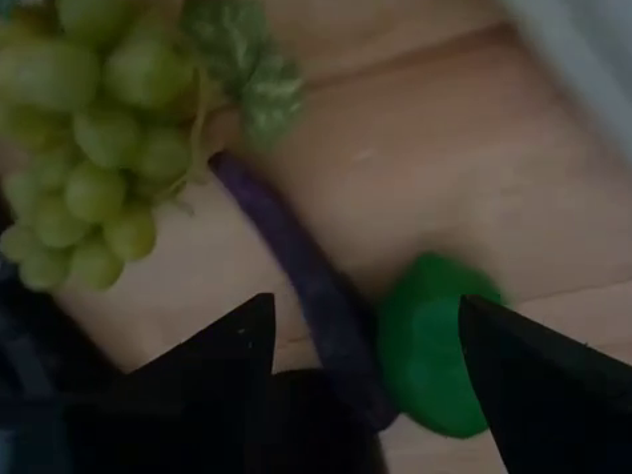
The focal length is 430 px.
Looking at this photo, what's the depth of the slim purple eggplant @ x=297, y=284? Roughly 210 millimeters
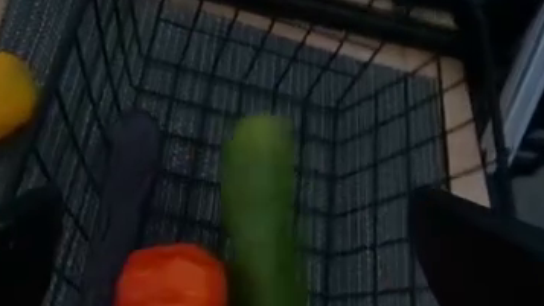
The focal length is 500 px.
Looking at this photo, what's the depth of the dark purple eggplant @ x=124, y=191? Roughly 311 millimeters
